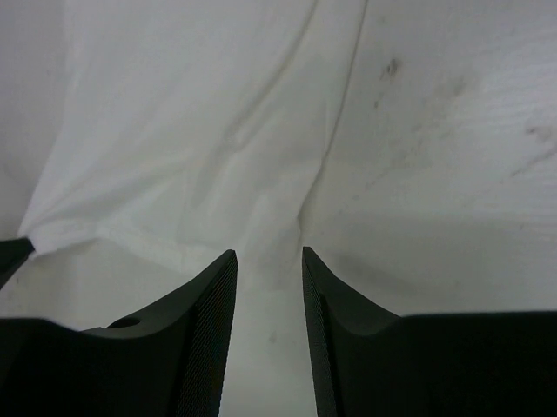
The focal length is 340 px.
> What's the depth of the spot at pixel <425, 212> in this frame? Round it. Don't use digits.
seventeen centimetres
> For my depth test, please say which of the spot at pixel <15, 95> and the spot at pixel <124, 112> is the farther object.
the spot at pixel <15, 95>
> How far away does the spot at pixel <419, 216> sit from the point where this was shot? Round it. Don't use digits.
seventeen centimetres
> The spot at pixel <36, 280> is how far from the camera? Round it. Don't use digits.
thirty-nine centimetres
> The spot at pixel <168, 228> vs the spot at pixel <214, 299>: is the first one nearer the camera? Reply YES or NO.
NO
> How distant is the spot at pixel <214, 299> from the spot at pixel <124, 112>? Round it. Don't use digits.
twenty-three centimetres
